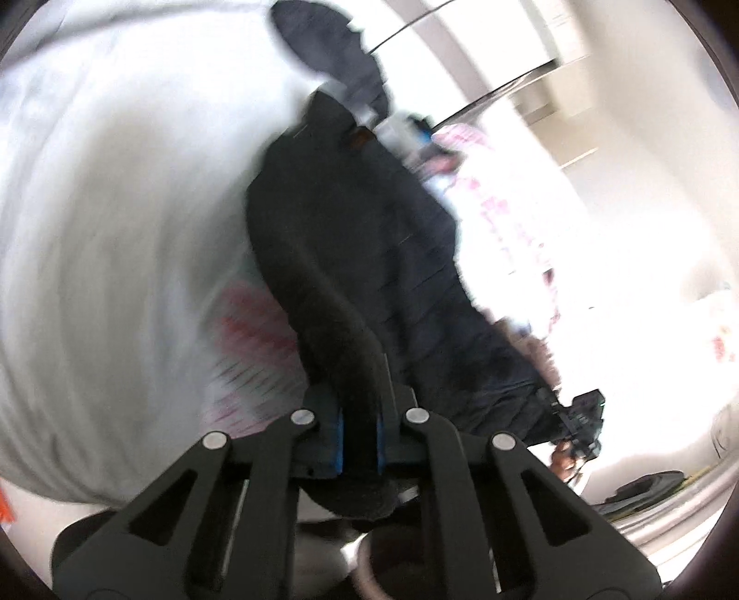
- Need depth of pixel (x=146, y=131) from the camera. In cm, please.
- It's roughly 17.7 centimetres from the lens.
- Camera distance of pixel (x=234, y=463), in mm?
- The camera is 65 millimetres from pixel (x=234, y=463).
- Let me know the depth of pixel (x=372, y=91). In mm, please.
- It's about 761 millimetres away.
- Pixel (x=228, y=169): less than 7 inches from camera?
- Nope
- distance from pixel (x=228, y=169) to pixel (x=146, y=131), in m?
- Best guess: 0.100 metres.
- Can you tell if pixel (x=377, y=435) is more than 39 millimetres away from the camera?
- Yep
